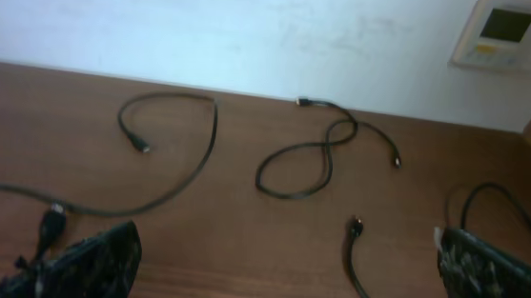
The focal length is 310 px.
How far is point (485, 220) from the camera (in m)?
0.454
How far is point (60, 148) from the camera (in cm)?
44.0
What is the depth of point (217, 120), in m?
0.558
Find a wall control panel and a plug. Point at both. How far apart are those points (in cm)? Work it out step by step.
Wall control panel: pixel (506, 32), depth ≈ 55.7 cm
Plug: pixel (355, 227), depth ≈ 39.9 cm
Difference across the image ≈ 43.1 cm
Depth difference = 55.7 - 39.9 = 15.8 cm
Distance = √(difference across the image² + depth difference²) = √(43.1² + 15.8²) = 45.9 cm
